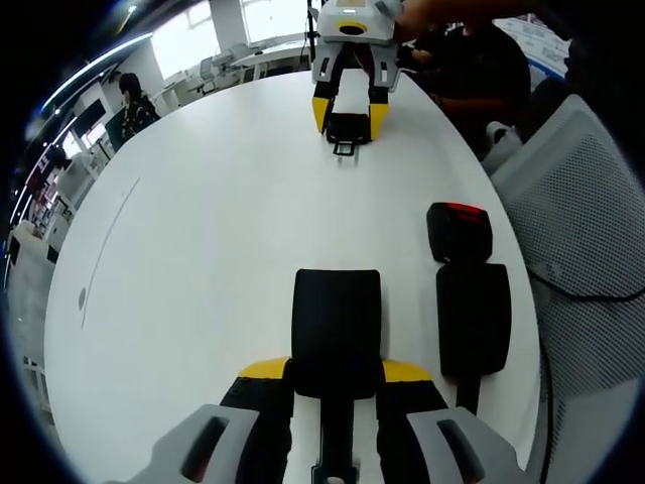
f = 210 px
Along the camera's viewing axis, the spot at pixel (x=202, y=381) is 12 cm out.
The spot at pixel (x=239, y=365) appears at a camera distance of 13 cm.
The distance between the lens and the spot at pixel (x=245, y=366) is 13 cm.
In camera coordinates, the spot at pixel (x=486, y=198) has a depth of 18 cm.
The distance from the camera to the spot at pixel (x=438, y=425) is 5 cm.
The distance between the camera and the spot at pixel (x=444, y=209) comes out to 14 cm.
